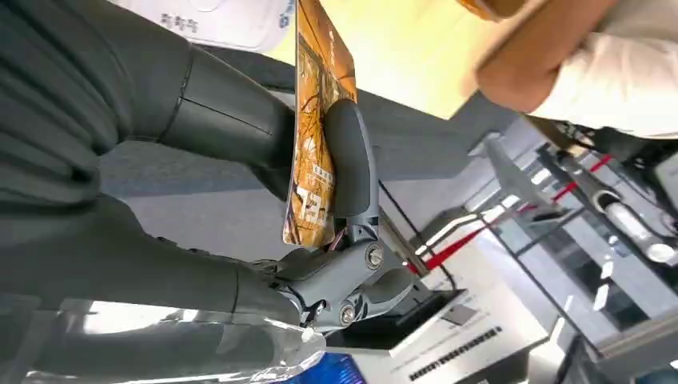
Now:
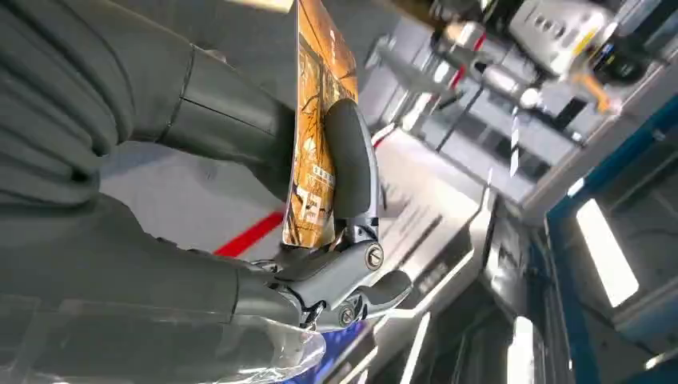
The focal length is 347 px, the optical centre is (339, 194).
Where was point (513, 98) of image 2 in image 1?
[636, 243]
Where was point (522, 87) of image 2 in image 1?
[653, 238]
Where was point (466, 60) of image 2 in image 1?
[589, 188]
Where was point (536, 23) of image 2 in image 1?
out of view
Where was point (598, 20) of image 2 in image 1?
out of view
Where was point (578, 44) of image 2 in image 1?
out of view
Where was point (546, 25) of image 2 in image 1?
out of view
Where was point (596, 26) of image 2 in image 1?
out of view
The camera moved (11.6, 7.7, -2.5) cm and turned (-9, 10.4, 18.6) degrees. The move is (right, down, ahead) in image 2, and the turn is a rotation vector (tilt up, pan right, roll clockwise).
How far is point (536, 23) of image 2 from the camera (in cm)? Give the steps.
Same point in image 1: out of view, so can't triangulate
Depth ≈ 157.5 cm
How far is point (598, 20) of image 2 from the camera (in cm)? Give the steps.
Same point in image 1: out of view, so can't triangulate
Depth ≈ 148.8 cm
